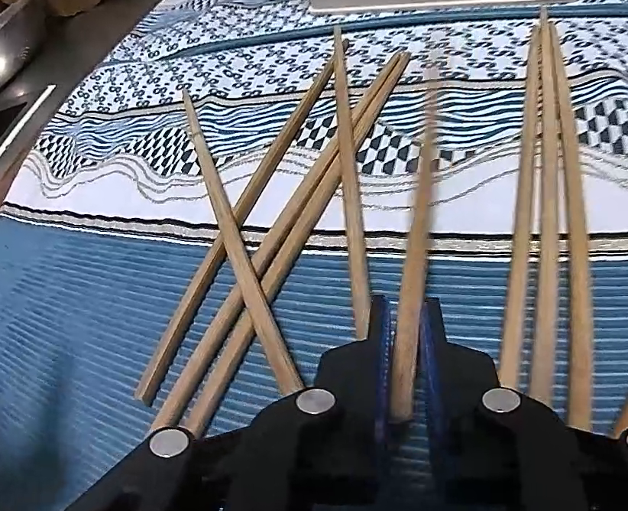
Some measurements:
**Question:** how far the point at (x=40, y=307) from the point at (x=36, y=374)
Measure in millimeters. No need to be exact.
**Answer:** 44 mm

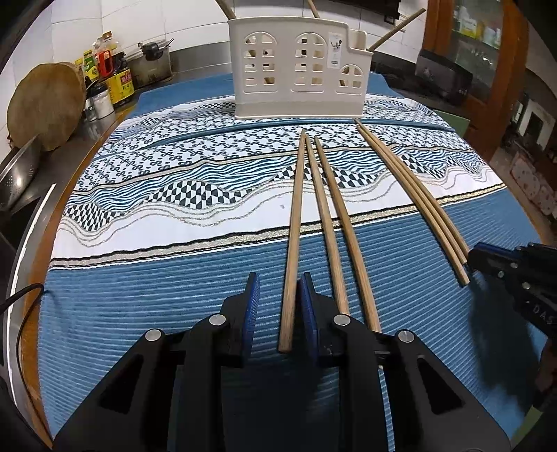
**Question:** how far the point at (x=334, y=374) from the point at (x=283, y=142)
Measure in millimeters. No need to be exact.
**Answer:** 225 mm

